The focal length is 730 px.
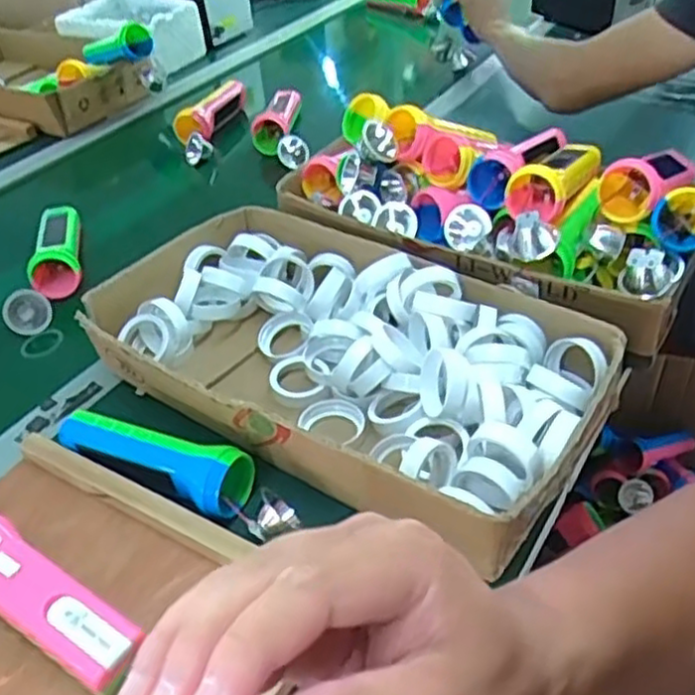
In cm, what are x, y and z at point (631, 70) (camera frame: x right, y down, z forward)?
(36.4, -35.4, 93.9)

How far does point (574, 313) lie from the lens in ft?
1.908

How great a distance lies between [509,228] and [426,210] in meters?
0.096

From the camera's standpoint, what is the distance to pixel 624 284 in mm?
626

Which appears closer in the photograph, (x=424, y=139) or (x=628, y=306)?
(x=628, y=306)

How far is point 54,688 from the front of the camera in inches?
17.67

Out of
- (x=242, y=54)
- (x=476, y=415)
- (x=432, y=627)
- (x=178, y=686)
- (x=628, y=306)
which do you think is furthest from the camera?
(x=242, y=54)

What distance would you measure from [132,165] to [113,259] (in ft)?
0.581

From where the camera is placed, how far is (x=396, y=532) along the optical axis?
0.220 meters

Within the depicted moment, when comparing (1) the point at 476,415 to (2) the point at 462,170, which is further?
(2) the point at 462,170

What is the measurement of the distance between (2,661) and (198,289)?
0.351 metres

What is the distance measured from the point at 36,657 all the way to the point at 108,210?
0.930m

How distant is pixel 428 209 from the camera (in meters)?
0.708

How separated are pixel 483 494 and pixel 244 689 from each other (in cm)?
34.3

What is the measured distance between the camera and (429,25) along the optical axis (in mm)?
1413

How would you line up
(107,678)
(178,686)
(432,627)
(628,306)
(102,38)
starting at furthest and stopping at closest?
(102,38)
(628,306)
(107,678)
(432,627)
(178,686)

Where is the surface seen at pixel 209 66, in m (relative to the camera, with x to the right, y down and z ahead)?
(-0.249, -0.511, 1.356)

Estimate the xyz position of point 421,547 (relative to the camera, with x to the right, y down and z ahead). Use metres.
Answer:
(0.022, 0.060, 0.219)

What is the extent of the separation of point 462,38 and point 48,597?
989mm

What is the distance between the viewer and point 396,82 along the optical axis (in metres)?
1.663

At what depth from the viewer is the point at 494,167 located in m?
0.690

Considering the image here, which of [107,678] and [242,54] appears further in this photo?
[242,54]

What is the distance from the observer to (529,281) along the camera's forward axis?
24.80 inches
